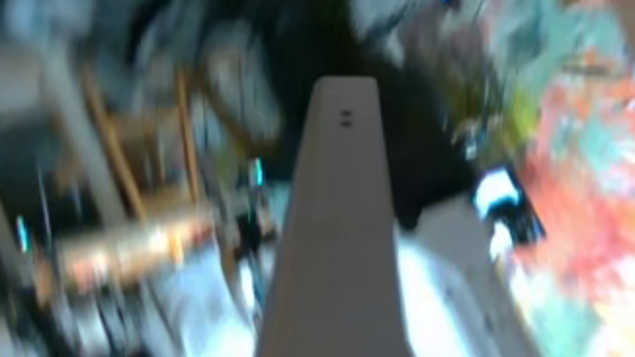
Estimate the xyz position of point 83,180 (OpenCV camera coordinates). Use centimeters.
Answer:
(-82.4, 0.9, 224.6)

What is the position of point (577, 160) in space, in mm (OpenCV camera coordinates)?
(1031, -68, 2495)

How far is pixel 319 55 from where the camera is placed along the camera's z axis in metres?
0.355

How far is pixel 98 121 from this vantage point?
2.311 metres

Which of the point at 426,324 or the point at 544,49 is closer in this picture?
the point at 426,324

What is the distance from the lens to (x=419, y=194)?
1.060 feet

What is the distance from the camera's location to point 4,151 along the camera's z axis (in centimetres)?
224.5

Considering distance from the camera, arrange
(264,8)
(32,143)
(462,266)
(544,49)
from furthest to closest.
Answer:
1. (544,49)
2. (32,143)
3. (264,8)
4. (462,266)

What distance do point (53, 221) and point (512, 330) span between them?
211.0 centimetres

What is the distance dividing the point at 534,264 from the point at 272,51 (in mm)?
2544

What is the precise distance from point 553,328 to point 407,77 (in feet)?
8.534

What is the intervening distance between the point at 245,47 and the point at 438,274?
0.585 feet

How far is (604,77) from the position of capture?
2.375 meters

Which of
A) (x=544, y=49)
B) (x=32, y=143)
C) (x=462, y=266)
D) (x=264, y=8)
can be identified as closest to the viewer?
(x=462, y=266)

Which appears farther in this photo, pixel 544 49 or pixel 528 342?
pixel 544 49

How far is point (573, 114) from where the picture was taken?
2477 mm

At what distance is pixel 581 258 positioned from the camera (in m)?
2.539

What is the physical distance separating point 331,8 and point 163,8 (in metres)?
0.098

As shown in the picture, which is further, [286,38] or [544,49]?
[544,49]

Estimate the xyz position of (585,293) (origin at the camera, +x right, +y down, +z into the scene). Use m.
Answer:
(1.100, 0.474, 2.553)

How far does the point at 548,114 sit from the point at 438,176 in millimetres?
2392

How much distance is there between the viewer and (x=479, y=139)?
9.017 feet

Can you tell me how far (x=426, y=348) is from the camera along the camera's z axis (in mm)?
323
